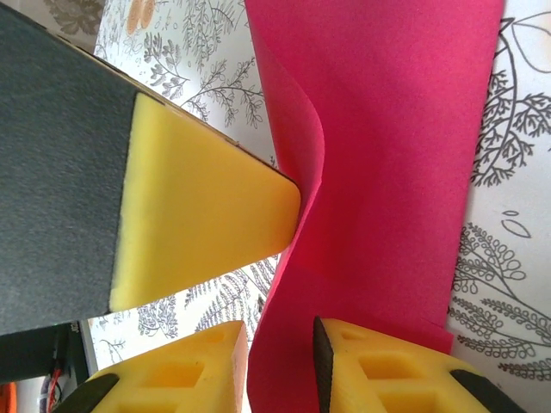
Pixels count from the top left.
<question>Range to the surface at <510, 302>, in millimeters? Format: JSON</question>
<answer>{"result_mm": 74}</answer>
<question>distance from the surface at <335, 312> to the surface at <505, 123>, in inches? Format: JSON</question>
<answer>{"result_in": 2.6}</answer>
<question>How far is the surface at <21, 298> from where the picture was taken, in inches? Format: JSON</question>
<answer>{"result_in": 2.0}</answer>
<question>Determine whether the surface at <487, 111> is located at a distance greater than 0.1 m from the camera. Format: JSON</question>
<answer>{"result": false}</answer>
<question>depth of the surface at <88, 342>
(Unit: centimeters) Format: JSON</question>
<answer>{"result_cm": 31.2}</answer>
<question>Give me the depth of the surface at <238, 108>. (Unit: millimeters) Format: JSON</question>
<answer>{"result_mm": 163}</answer>
